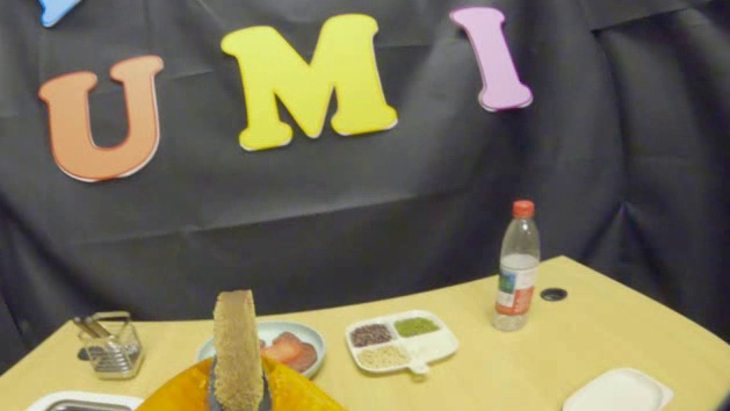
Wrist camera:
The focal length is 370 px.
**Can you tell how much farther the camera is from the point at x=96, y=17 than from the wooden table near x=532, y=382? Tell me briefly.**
My estimate is 21.4 cm.

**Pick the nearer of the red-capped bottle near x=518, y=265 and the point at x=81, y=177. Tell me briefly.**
That would be the red-capped bottle near x=518, y=265.

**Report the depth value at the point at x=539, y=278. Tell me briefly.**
Close to 74.3 cm.

